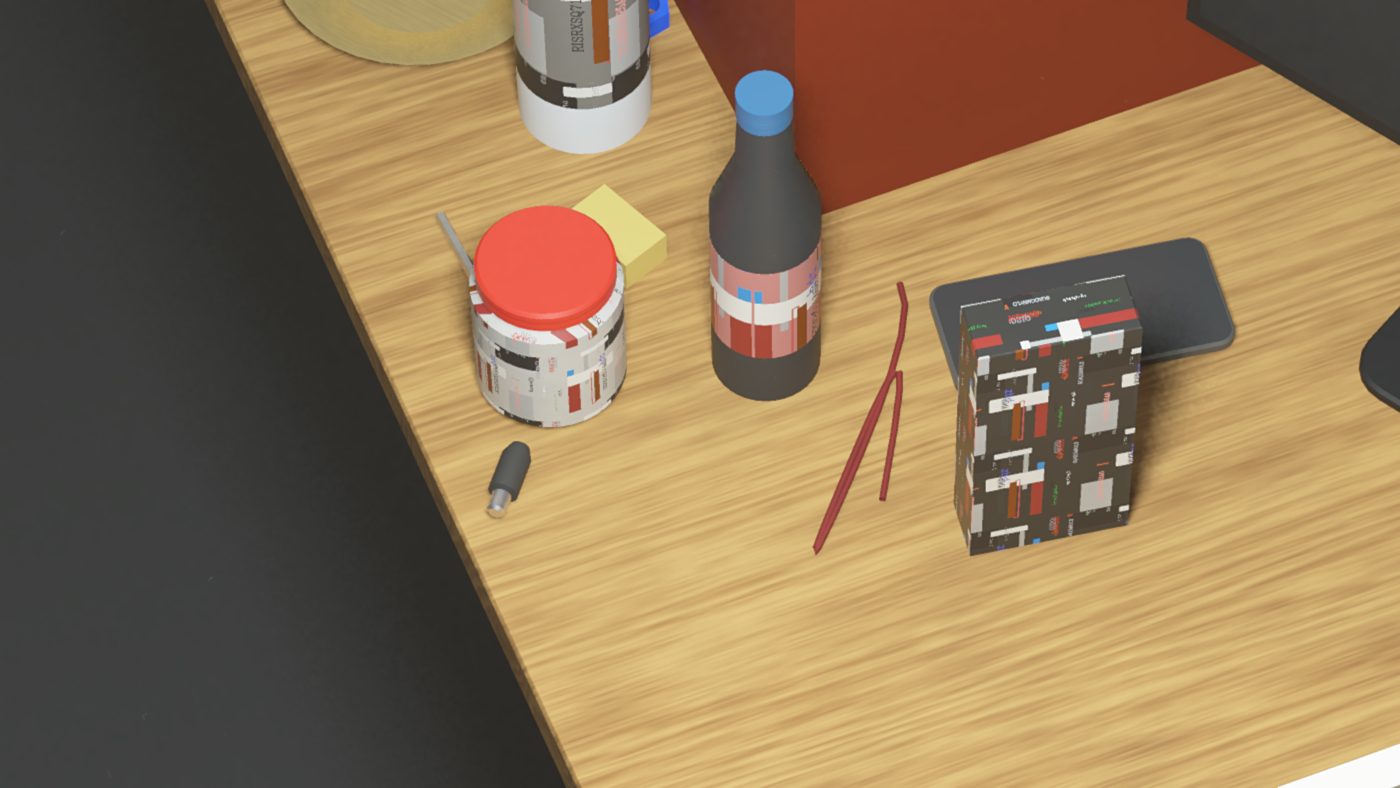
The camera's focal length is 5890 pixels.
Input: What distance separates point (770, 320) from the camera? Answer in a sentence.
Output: I'd say 3.16m.
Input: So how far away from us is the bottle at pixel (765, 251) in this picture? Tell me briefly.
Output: Around 3.11m.
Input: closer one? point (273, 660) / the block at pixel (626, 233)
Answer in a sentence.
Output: The block at pixel (626, 233) is nearer.
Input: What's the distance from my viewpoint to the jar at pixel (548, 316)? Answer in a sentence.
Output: That's 3.13m.
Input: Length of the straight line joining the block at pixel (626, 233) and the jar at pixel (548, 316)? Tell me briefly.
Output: Just about 0.15m.
